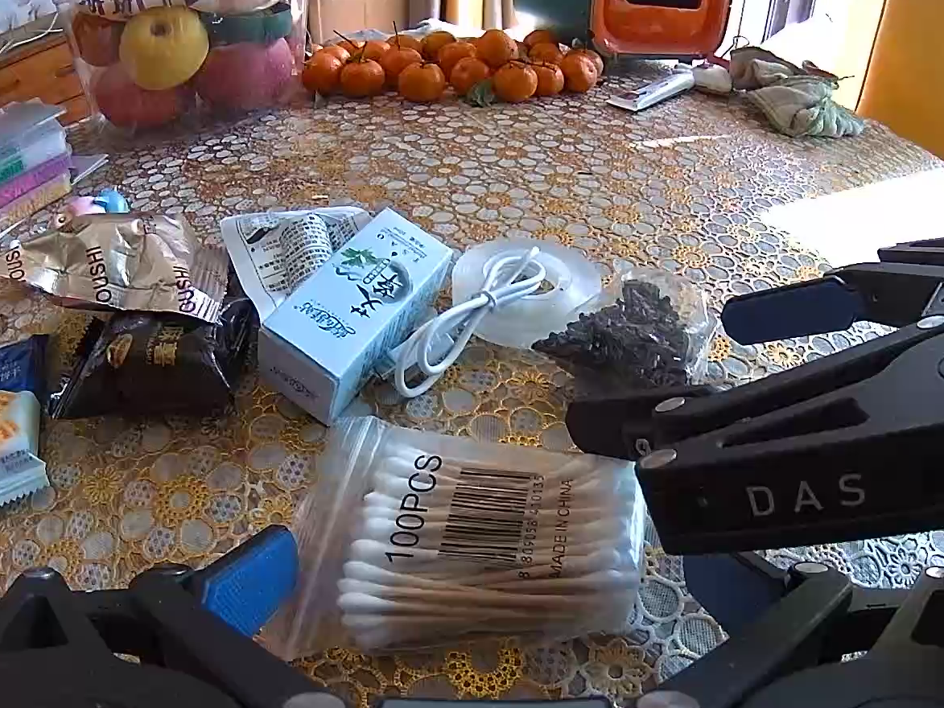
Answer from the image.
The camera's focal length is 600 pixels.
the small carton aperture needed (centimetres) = 4
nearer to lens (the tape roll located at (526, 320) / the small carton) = small carton
